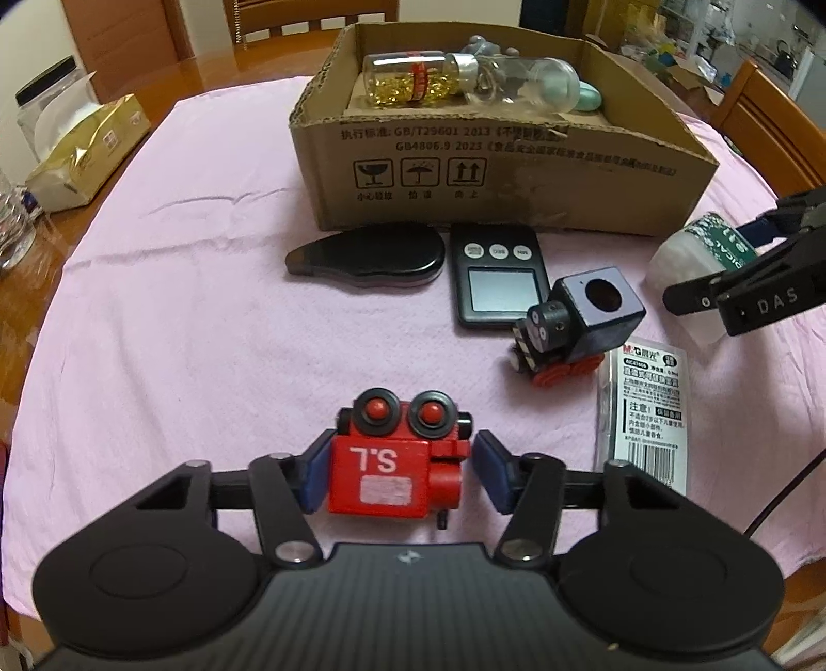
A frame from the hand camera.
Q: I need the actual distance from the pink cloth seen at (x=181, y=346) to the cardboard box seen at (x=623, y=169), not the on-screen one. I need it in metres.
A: 0.263
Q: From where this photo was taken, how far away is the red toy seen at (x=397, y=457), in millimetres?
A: 127
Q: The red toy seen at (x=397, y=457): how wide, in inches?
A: 1.8
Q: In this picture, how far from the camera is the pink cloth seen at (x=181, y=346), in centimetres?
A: 18.4
